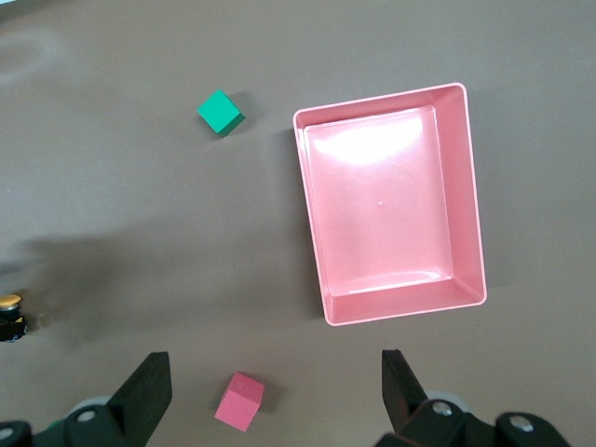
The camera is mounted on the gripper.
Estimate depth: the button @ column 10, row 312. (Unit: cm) 64.1 cm
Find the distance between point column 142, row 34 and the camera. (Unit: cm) 59.1 cm
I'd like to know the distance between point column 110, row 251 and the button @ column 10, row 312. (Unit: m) 0.208 m
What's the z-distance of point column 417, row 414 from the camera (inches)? 4.1 in
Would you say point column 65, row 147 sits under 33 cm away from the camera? no
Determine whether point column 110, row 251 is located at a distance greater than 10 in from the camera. yes
